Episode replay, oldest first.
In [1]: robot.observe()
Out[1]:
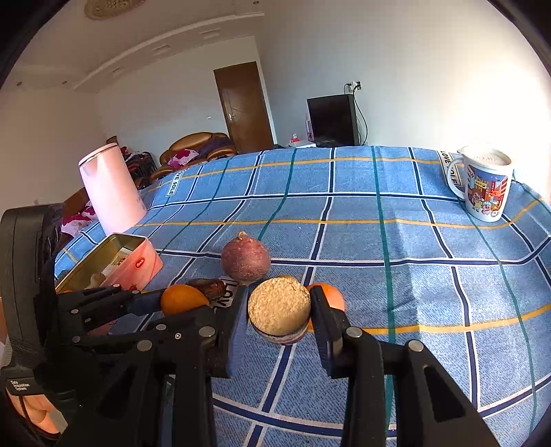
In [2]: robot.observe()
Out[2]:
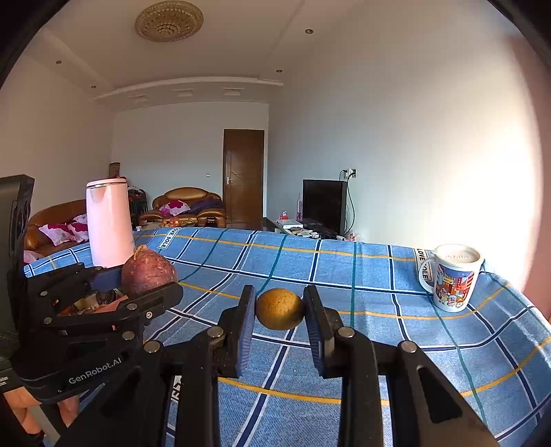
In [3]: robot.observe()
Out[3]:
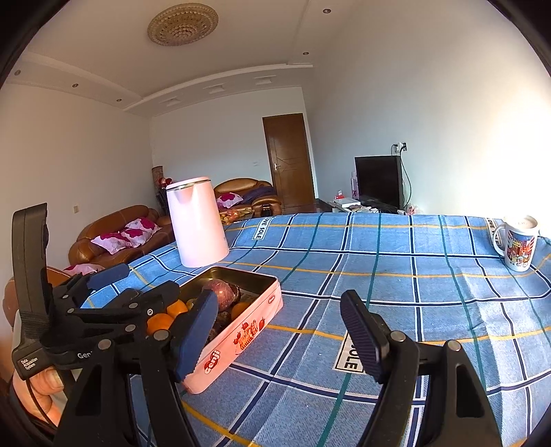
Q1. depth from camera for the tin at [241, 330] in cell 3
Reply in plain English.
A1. The z-distance from the camera to the tin at [241, 330] in cell 3 is 23.3 centimeters.

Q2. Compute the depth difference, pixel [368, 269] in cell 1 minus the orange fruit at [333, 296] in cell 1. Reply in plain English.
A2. Taking the orange fruit at [333, 296] in cell 1 as the reference, pixel [368, 269] in cell 1 is farther away by 4.6 centimeters.

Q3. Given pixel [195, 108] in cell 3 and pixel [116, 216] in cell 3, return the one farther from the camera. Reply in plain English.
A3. Between pixel [116, 216] in cell 3 and pixel [195, 108] in cell 3, the one that lies farther from the camera is pixel [195, 108] in cell 3.

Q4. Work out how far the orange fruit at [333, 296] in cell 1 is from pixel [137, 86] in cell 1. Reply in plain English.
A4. The distance of the orange fruit at [333, 296] in cell 1 from pixel [137, 86] in cell 1 is about 486.9 centimeters.

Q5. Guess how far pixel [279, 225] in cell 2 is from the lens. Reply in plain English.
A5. By my estimate, pixel [279, 225] in cell 2 is 238.1 centimeters from the camera.

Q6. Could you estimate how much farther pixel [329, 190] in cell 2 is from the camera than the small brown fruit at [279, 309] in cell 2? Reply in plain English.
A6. The depth offset of pixel [329, 190] in cell 2 relative to the small brown fruit at [279, 309] in cell 2 is 162.4 centimeters.

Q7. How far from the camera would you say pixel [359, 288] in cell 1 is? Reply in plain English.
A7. The camera sees pixel [359, 288] in cell 1 at a depth of 17.6 centimeters.

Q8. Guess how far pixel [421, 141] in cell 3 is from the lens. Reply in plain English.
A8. Pixel [421, 141] in cell 3 has a depth from the camera of 119.1 centimeters.

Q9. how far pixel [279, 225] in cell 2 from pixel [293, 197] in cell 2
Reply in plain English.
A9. The straight-line distance between pixel [279, 225] in cell 2 and pixel [293, 197] in cell 2 is 82.5 centimeters.

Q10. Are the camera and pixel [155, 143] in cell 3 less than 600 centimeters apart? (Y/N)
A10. Y

